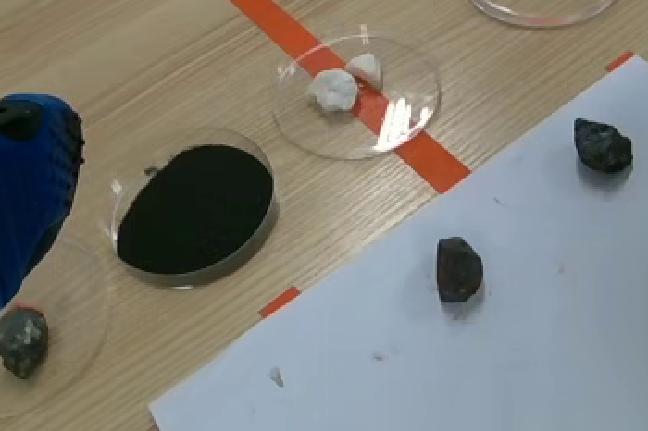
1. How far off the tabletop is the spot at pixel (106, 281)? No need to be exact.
0 in
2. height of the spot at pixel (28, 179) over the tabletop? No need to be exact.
8 in
